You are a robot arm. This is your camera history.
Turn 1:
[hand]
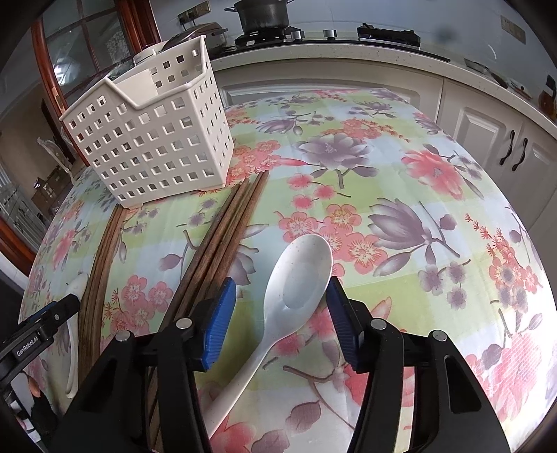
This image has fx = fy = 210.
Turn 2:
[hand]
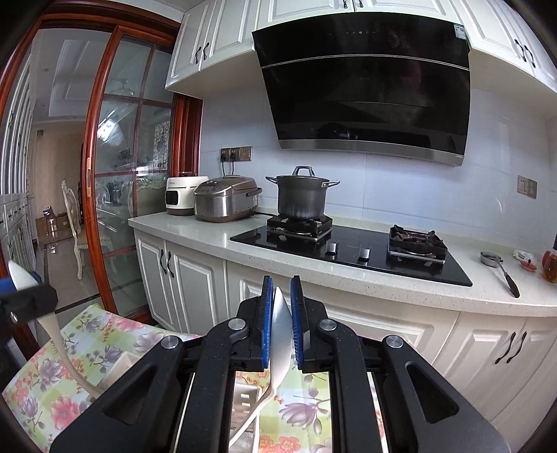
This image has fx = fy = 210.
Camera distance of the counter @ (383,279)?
The depth is 18.8 inches.
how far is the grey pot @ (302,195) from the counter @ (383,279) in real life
That's roughly 16.5 inches.
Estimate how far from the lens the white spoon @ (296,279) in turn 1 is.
I'd estimate 4.8 inches.
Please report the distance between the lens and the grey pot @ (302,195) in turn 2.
About 30.3 inches from the camera.
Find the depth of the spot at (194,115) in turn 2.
Looks like 53.5 inches.
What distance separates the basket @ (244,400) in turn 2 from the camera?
6.0 inches, roughly.
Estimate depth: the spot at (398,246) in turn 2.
Roughly 24.8 inches.
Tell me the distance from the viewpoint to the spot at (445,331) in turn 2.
The spot at (445,331) in turn 2 sits about 15.8 inches away.
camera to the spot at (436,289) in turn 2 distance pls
16.1 inches.
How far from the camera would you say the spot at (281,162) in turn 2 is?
The spot at (281,162) in turn 2 sits about 45.8 inches away.
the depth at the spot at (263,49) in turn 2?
I'd estimate 27.5 inches.
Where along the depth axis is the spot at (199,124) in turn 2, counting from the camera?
54.7 inches or so.
